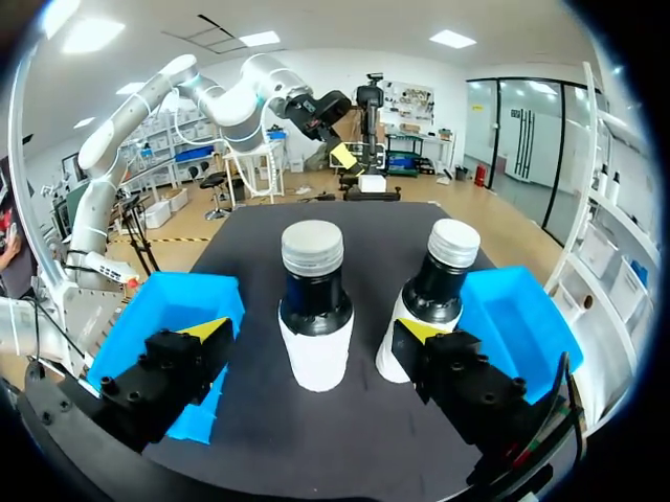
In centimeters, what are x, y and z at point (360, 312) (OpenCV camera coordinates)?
(5.9, 10.5, 33.1)

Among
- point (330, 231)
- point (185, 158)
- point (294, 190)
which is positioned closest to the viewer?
point (330, 231)

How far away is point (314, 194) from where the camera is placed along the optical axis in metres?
2.976

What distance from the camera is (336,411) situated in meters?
0.198

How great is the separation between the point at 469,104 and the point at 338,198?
406.6 centimetres

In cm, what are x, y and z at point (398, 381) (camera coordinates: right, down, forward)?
(9.2, 16.6, 22.1)

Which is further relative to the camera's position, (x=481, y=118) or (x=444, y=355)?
(x=481, y=118)

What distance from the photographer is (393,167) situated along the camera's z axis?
3.730 meters

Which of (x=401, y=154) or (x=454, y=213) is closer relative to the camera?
(x=454, y=213)

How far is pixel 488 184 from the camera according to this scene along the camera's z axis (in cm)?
339.6

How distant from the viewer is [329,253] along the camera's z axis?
12.9cm

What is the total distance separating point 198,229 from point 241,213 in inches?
75.86

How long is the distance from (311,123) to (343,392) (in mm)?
397

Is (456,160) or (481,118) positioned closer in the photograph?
(481,118)

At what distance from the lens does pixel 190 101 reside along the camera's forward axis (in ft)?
10.119

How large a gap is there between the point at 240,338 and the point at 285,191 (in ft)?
9.763

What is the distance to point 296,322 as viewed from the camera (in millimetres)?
154

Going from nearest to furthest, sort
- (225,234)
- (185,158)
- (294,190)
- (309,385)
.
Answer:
(309,385) → (225,234) → (294,190) → (185,158)

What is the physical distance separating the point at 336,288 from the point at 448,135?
16.734 feet

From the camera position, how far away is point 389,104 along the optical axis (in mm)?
3638

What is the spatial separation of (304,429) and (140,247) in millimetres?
1538

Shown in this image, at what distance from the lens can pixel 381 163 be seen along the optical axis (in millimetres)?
3546

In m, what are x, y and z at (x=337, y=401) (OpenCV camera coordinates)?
(0.017, 0.182, 0.210)
